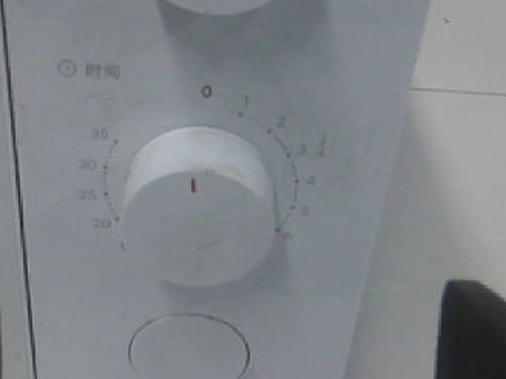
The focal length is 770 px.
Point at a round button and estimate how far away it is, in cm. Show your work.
Pixel: (188, 355)
Edges: (133, 337), (245, 374)
Size in pixels = √((245 - 133)² + (374 - 337)²) = 118 px
Physical size ≈ 3.6 cm
Distance from the camera = focal length × physical size / size in pixels = 770 × 3.6 / 118 = 23.5 cm
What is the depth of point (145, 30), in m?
0.17
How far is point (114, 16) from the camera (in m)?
0.17
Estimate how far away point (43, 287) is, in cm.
21.6
